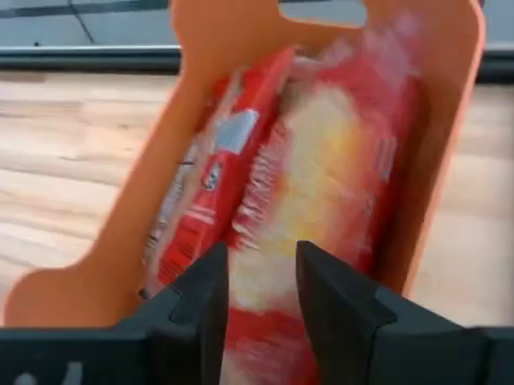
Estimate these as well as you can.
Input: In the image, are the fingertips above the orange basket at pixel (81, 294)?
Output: yes
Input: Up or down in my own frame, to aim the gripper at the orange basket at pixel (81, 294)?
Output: down
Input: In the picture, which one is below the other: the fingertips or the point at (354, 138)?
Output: the fingertips
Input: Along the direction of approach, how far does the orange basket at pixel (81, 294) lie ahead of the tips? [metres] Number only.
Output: 0.094
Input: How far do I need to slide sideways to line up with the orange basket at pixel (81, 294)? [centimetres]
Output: left 11.0
